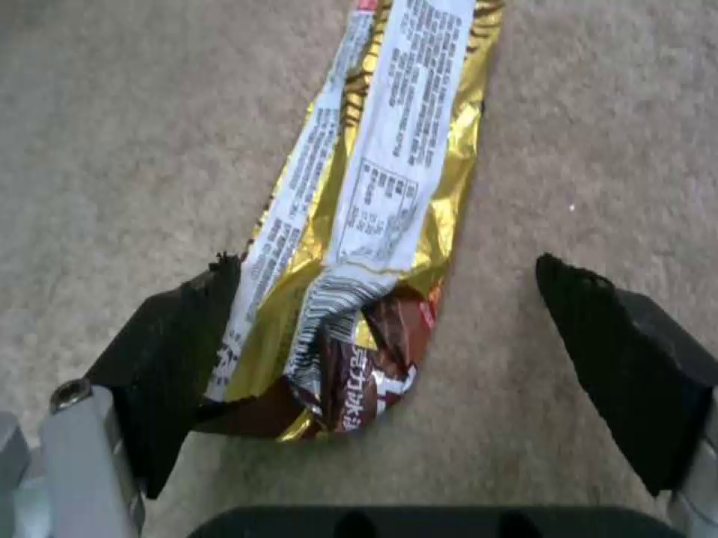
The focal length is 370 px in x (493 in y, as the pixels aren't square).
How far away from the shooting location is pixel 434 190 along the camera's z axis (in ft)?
0.409

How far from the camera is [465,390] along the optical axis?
0.366 ft

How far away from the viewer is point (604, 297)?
0.092m

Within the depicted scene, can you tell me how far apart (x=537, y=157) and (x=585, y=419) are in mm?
71

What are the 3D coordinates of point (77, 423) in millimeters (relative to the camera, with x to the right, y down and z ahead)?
(-50, 20, 64)

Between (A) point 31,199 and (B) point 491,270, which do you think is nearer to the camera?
(B) point 491,270

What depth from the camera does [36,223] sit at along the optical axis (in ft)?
0.509

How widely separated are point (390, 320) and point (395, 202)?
3.1 centimetres

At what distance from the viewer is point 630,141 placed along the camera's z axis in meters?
0.133

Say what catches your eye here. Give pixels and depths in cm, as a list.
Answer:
- wrapper [390, 150]: 13.0 cm

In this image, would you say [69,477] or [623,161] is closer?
[69,477]

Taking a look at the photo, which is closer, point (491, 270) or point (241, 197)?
point (491, 270)

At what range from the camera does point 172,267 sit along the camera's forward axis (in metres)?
0.139

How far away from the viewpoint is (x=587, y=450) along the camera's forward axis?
0.103 meters

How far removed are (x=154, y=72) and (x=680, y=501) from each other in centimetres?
22.4

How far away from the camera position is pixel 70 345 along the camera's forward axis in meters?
0.133

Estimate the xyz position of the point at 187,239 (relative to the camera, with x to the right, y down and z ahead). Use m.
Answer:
(-0.067, -0.009, 0.142)

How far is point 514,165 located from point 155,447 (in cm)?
13.1
